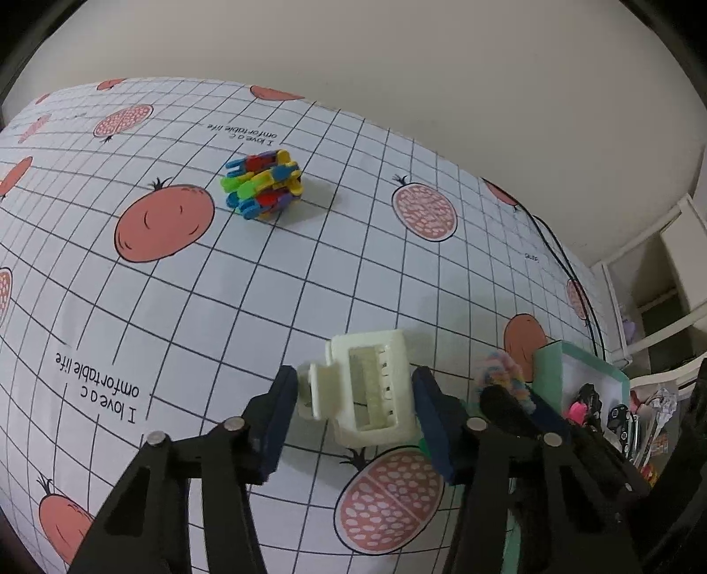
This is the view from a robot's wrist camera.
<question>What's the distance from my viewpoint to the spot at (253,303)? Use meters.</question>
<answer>Maybe 0.128 meters.</answer>
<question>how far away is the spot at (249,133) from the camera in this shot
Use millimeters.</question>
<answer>Estimated at 175 millimeters.</answer>
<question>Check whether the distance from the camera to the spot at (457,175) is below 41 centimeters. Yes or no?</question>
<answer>Yes.</answer>
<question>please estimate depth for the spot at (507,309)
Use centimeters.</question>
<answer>Approximately 19.1 centimeters.</answer>
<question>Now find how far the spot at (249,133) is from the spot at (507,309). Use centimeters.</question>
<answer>24.9 centimeters or so.</answer>
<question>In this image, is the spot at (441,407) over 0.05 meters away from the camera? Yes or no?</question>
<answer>Yes.</answer>
